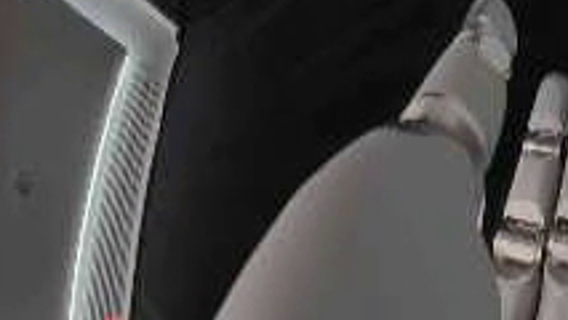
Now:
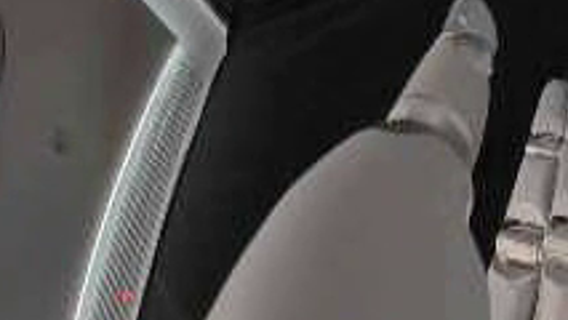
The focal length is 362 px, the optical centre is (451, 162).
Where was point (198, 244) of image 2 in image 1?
[176, 251]
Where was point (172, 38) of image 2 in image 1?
[121, 50]
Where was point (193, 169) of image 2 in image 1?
[161, 177]
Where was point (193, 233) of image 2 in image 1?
[169, 242]
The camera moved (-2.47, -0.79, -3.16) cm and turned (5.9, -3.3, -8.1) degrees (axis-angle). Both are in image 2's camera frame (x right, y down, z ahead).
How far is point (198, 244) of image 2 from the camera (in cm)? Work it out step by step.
In image 1: (176, 251)
Lens distortion: too large to triangulate
Depth ≈ 98.7 cm
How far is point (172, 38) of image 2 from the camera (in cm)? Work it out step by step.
In image 1: (121, 50)
Lens distortion: too large to triangulate
Depth ≈ 117.9 cm
